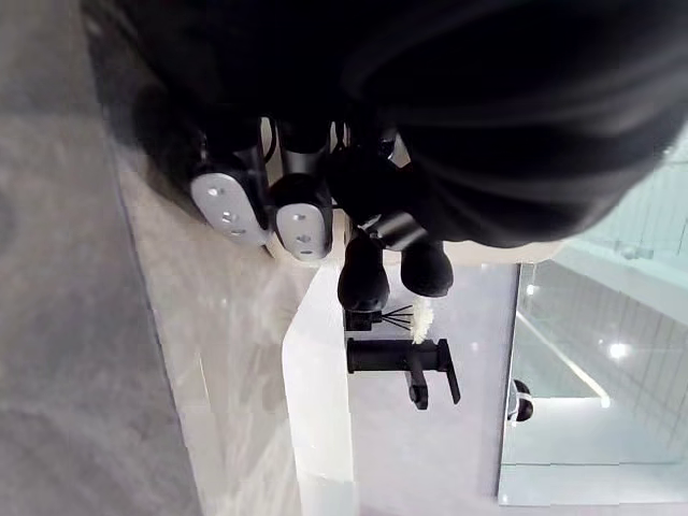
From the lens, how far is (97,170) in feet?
0.226

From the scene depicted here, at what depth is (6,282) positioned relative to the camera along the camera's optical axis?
7.1 centimetres

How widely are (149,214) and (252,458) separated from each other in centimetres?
9.6

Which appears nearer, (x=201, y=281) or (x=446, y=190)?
(x=446, y=190)

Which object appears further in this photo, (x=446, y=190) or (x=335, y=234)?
(x=335, y=234)

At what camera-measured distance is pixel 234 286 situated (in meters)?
0.113

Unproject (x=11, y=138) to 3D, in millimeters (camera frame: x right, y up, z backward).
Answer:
(-72, 27, -67)

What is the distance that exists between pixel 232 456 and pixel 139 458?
1.32 inches

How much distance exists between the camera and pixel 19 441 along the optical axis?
6.5 centimetres

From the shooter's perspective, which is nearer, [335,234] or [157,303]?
[157,303]

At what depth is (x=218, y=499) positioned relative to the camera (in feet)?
0.320

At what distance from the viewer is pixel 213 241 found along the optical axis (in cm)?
10.2

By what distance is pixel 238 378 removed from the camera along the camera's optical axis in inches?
4.47

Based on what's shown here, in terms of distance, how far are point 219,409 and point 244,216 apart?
0.060 metres

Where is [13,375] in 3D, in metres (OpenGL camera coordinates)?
(-0.067, -0.021, -0.062)

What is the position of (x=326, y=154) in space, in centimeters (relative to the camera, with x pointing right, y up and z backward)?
(-0.8, 3.3, -9.4)

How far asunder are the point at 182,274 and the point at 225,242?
0.079ft

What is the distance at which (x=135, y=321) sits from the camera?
0.240 feet

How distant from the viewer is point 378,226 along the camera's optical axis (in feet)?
0.292

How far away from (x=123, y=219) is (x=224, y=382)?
58 mm

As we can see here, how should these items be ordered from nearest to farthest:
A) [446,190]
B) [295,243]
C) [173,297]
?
[446,190] → [173,297] → [295,243]

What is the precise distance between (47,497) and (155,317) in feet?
0.147

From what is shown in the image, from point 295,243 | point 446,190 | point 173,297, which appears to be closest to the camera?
point 446,190
